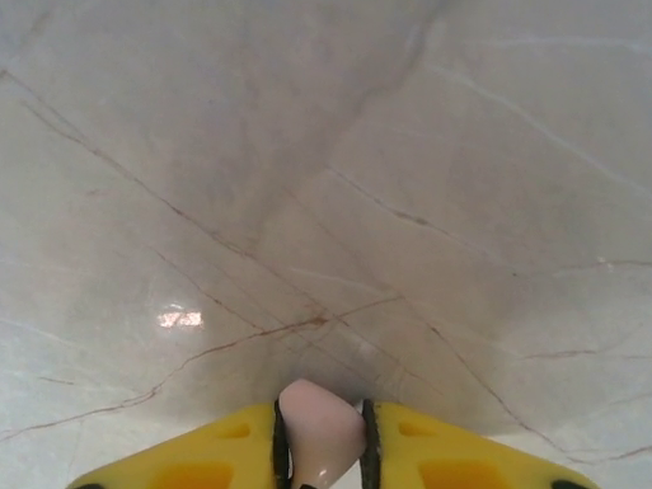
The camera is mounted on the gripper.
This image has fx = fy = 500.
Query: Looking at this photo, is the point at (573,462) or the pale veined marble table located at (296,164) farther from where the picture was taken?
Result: That's the point at (573,462).
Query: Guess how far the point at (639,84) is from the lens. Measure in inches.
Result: Estimated at 2.5 inches.
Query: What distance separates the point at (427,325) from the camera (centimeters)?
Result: It's 8.2 centimeters away.
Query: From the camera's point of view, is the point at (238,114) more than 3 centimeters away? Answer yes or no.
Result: Yes
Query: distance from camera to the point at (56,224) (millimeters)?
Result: Roughly 77 millimeters.
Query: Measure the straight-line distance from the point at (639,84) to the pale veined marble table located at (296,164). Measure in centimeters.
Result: They're about 4.5 centimeters apart.
